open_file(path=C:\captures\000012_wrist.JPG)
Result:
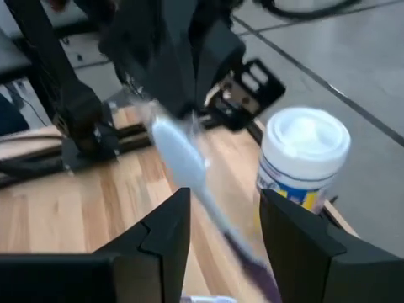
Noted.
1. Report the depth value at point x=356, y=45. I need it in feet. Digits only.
9.5
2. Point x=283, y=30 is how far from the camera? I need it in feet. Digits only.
10.5
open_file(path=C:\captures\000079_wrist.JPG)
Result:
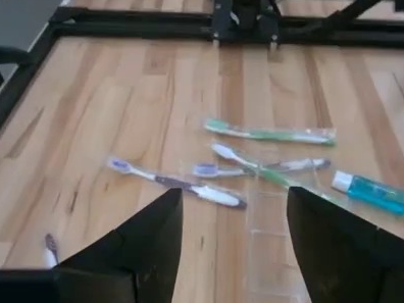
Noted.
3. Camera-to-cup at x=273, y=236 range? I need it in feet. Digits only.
1.2
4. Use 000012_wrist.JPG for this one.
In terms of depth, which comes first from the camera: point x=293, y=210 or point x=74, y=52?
point x=293, y=210
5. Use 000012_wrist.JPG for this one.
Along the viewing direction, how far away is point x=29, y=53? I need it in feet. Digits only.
2.8
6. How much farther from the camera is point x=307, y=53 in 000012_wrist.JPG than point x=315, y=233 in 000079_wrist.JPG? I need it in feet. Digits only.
8.9
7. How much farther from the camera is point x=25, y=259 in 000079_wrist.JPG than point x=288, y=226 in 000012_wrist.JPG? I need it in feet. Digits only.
0.9
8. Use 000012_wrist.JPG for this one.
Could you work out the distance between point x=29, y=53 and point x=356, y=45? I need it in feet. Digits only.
10.2
